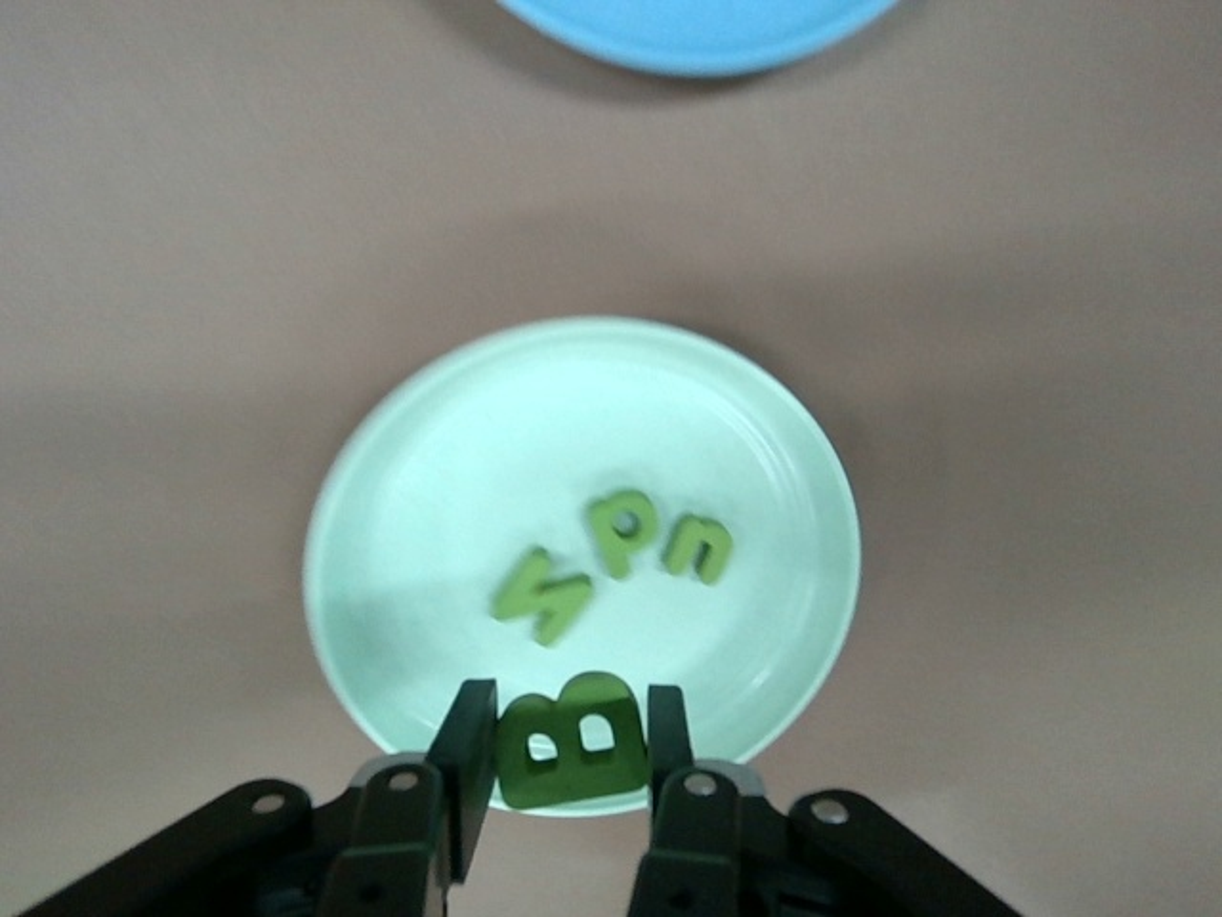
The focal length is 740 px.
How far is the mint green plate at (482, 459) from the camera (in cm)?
26.0
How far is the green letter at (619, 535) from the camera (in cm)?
28.2
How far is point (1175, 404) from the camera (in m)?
0.302
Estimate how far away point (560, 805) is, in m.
0.146
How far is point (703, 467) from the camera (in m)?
0.278
